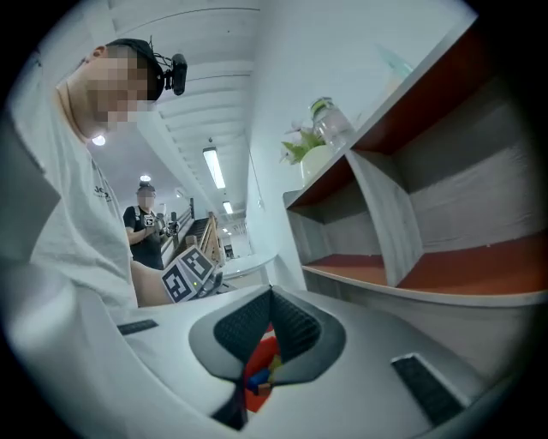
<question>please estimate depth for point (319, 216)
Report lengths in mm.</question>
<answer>461 millimetres</answer>
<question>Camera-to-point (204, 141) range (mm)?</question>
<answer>1727 millimetres</answer>
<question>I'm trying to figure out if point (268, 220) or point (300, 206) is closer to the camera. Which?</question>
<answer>point (300, 206)</answer>
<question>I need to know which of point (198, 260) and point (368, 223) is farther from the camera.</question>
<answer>point (368, 223)</answer>
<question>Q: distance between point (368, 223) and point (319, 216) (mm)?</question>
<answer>194 millimetres</answer>
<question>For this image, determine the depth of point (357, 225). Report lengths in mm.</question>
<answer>316 millimetres</answer>
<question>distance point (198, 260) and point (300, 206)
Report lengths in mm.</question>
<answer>354 millimetres</answer>
